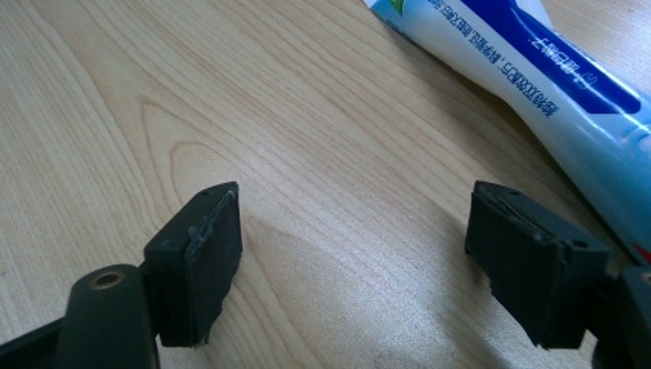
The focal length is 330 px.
which is deeper the toothpaste near (538, 85) or the counter near (307, 116)
Answer:
the counter
which is nearer, the surface at (616, 140) or the surface at (297, 96)
Answer:
the surface at (616, 140)
Please tell me the depth of the surface at (372, 100) as seen from the camera. Give it in inches.
Answer:
5.3 inches
Give the depth of the surface at (647, 259) relative to the camera. Give it in inches.
Answer:
3.4 inches
how about the surface at (376, 156), is it farther than 2.3 inches from the camera
Answer:
yep
